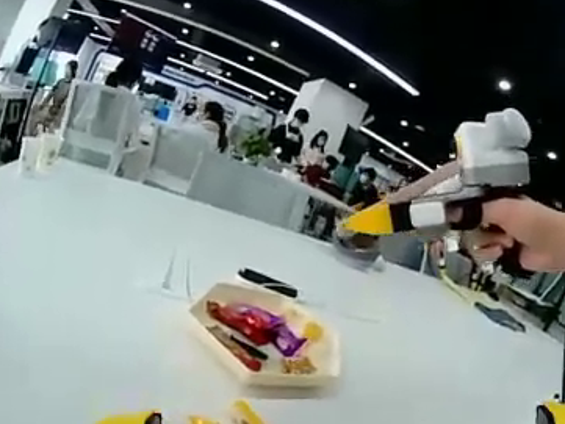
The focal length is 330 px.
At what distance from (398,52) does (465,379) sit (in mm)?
4020

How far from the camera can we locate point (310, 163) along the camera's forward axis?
4522mm

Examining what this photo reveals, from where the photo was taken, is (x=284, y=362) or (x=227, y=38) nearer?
(x=284, y=362)

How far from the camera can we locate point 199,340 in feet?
1.249

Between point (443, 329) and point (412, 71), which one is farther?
point (412, 71)

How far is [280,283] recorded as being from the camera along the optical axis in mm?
625

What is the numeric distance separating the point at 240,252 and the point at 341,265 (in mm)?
384

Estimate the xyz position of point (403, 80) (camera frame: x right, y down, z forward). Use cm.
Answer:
(150.1, -179.0, 394.8)

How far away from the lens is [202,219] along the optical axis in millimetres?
892

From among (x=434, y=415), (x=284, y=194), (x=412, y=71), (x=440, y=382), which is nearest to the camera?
(x=434, y=415)

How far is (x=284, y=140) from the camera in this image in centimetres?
410.6

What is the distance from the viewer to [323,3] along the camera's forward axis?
3264mm

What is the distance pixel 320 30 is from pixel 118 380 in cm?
399.3

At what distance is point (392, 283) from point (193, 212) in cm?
67.0

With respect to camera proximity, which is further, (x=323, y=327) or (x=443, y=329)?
(x=443, y=329)

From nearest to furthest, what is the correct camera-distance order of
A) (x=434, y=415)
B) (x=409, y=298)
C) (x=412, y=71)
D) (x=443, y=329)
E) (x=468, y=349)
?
(x=434, y=415) → (x=468, y=349) → (x=443, y=329) → (x=409, y=298) → (x=412, y=71)

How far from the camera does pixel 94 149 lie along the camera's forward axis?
1792 mm

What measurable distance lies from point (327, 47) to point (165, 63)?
2980 mm

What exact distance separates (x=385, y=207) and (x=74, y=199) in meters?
0.661

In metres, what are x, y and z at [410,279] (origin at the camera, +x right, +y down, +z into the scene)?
(0.505, 0.262, 1.220)

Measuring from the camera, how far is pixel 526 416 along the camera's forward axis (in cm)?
41.6

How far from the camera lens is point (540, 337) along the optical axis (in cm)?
116.7

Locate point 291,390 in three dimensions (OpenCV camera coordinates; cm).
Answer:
(0.5, 20.7, 34.8)
